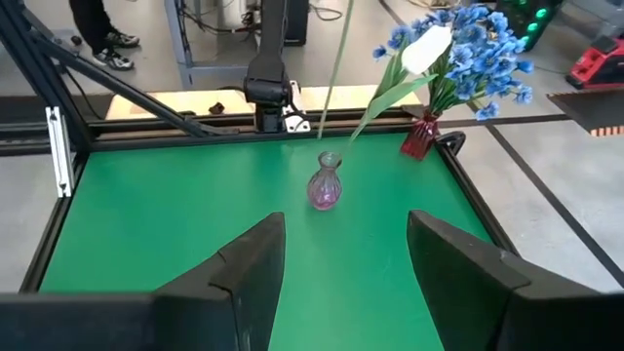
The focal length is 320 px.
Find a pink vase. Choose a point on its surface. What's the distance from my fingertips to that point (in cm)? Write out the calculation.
Where the fingertips would meet: at (341, 227), depth: about 10.9 cm
Pink vase: at (324, 184), depth: about 52.7 cm
Forward = object depth - fingertip depth = 52.7 - 10.9 = 41.8 cm
Right of the fingertips: about 1.2 cm
Down from the fingertips: about 0.1 cm
Total distance = sqrt(forward^2 + right^2 + down^2) = sqrt(41.8^2 + 1.2^2 + 0.1^2) = 41.8 cm
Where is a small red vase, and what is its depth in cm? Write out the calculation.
Pixel: (419, 141)
Edge pixels: (410, 156), (434, 114)
Apparent size = sqrt((434 - 410)^2 + (156 - 114)^2) = 48 px
Real size: about 10.2 cm
Distance = focal length * real size / apparent size = 320 * 10.2 / 48 = 68.0 cm
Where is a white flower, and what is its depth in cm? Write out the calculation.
Pixel: (423, 52)
Edge pixels: (405, 69), (447, 27)
Apparent size = sqrt((447 - 405)^2 + (69 - 27)^2) = 59 px
Real size: about 7.0 cm
Distance = focal length * real size / apparent size = 320 * 7.0 / 59 = 38.0 cm
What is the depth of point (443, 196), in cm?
62.1
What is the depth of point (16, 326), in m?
0.036
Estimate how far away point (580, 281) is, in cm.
144.8
